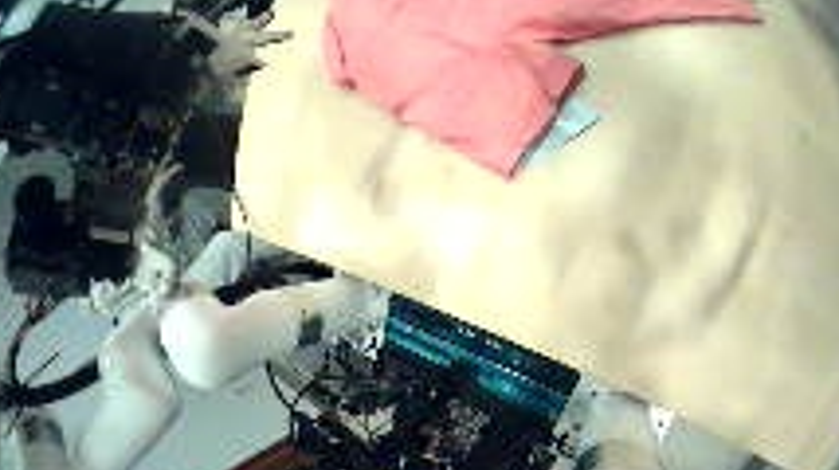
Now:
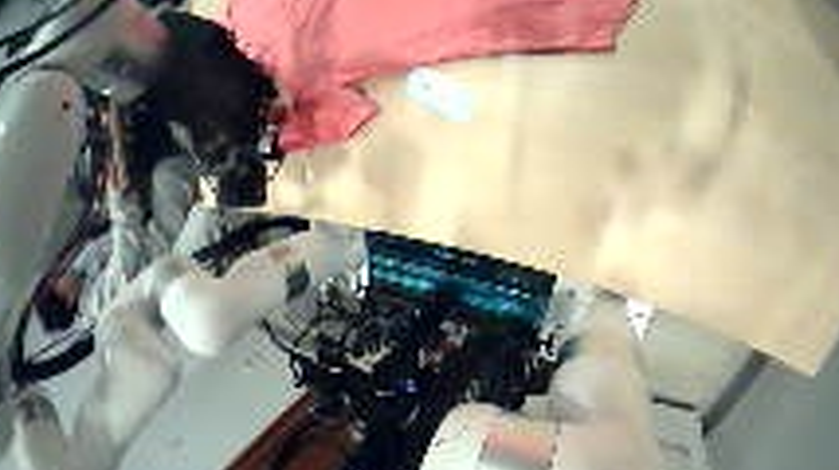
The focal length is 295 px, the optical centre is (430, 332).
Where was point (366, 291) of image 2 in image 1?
[378, 353]
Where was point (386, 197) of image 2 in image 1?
[417, 265]
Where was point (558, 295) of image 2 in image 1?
[580, 394]
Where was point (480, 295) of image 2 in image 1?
[495, 379]
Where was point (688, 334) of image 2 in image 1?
[691, 433]
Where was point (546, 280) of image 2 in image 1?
[569, 375]
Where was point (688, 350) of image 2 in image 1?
[690, 448]
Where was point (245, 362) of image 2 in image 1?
[234, 391]
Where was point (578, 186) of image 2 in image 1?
[616, 284]
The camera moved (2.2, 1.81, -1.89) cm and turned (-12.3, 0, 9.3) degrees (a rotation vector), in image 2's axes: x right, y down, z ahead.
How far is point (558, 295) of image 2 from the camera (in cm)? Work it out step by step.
Same point in image 1: (580, 394)
Lens distortion: too large to triangulate
Depth by eye ~ 39.2 cm
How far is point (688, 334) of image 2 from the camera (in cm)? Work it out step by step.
Same point in image 1: (691, 433)
Lens distortion: too large to triangulate
Depth by eye ~ 82.0 cm
